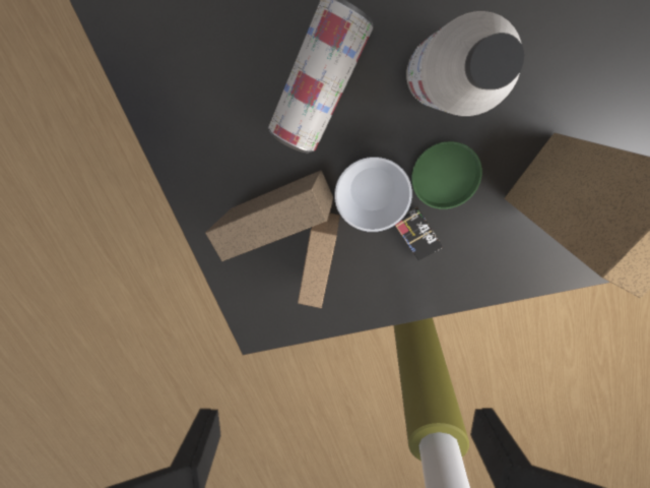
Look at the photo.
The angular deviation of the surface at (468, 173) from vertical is 90°.
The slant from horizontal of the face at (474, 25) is 59°.
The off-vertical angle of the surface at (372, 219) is 32°.
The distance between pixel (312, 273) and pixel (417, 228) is 13.4 cm.
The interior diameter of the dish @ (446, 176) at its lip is 7.1 cm.
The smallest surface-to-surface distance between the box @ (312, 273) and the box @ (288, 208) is 0.8 cm.
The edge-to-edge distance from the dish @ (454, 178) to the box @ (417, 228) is 1.0 cm.
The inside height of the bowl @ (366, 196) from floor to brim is 2.6 cm.
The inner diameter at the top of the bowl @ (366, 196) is 7.8 cm.
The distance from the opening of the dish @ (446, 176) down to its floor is 1.0 cm.
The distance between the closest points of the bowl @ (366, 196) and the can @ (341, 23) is 3.8 cm.
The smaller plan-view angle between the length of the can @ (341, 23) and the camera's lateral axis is 64°.
